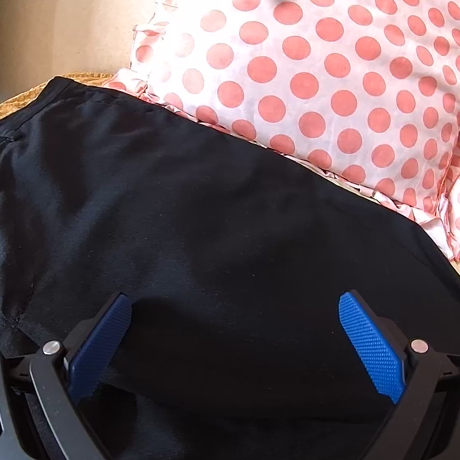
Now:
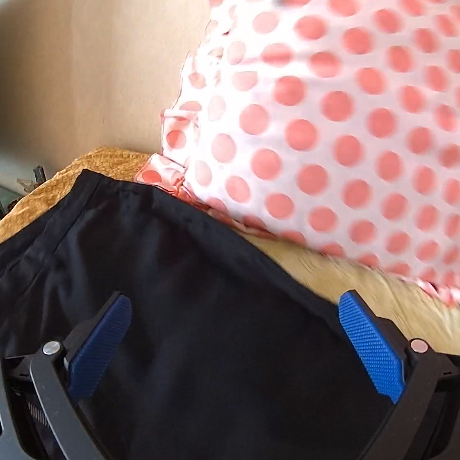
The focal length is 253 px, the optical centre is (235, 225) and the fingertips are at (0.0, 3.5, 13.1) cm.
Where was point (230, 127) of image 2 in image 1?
[195, 40]
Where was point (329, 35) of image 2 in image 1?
out of view
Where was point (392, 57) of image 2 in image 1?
out of view
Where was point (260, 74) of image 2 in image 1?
out of view
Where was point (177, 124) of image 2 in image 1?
[146, 39]
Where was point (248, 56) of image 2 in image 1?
out of view
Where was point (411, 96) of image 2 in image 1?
[360, 15]
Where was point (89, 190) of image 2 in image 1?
[58, 90]
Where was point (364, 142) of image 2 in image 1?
[315, 46]
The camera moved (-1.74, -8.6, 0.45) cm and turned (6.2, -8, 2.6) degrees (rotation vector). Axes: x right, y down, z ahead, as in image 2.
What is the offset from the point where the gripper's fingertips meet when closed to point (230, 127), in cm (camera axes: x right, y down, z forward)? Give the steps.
In image 1: (195, 40)
Lens distortion: too large to triangulate
Depth by eye ~ 22.0 cm
Right of the camera ~ -0.5 cm
Down from the camera ~ -9.0 cm
From the fingertips = (right, down, depth) - fingertips = (-0.5, -9.0, 22.0) - (0.0, 3.5, 13.1) = (-0.5, -12.5, 8.9) cm
Is that point where the fingertips would close? no
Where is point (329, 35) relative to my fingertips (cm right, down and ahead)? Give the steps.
In image 1: out of view, so can't triangulate
Depth by eye ~ 16.4 cm
Right of the camera ~ 8.2 cm
Down from the camera ~ -16.7 cm
From the fingertips = (right, down, depth) - fingertips = (8.2, -16.7, 16.4) - (0.0, 3.5, 13.1) = (8.2, -20.2, 3.3) cm
Is that point where the fingertips would close? no
